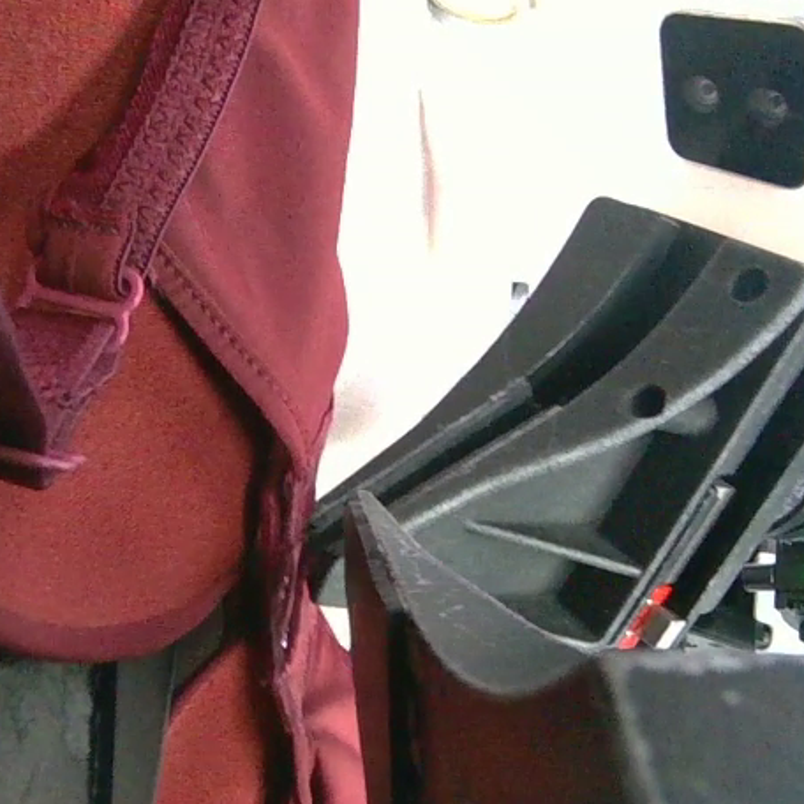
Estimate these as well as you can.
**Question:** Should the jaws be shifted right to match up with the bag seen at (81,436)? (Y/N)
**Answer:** N

